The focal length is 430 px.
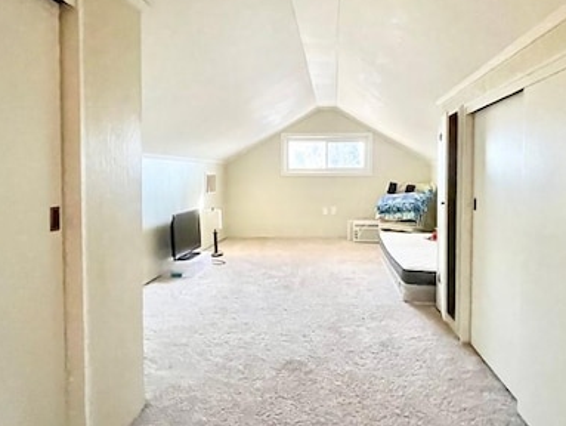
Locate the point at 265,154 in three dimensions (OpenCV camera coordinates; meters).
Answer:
(-0.29, -1.07, 7.87)

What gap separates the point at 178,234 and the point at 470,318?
11.3 feet

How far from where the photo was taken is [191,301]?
162 inches

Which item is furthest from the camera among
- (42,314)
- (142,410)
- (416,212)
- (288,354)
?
(416,212)

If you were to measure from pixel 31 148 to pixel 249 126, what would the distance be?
4620mm

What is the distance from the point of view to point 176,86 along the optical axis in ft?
10.7

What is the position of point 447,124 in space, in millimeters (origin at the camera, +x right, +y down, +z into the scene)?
(1215, -652, 3075)

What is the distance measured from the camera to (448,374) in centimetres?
244

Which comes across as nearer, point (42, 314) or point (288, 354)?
point (42, 314)

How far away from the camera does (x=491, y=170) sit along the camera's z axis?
243cm

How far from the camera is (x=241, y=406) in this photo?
2.21 metres

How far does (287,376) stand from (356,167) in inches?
221

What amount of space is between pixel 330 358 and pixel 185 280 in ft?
8.49

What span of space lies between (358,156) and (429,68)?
4.88 metres

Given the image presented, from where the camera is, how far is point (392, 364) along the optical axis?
259 centimetres

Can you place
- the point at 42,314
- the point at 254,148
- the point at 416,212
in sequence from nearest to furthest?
the point at 42,314
the point at 416,212
the point at 254,148

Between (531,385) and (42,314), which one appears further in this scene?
(531,385)

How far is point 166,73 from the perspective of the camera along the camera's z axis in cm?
296

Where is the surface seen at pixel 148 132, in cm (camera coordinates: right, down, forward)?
(-119, -74, 401)

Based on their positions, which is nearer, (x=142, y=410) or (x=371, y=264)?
(x=142, y=410)

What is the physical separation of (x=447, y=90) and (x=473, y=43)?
955 mm

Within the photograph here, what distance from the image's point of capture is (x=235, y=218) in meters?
8.01

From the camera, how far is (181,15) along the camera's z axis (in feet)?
7.62
